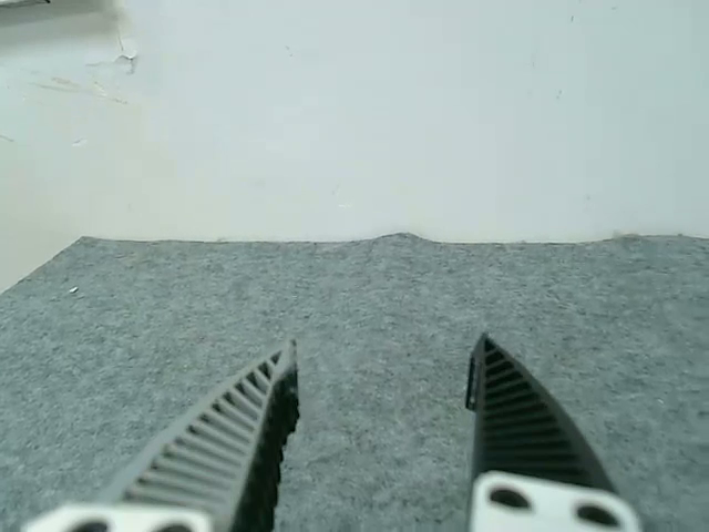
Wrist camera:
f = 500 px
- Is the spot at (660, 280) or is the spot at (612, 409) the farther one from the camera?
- The spot at (660, 280)
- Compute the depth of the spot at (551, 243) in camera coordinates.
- 16.5 inches
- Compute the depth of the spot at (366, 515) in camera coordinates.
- 9.0 inches
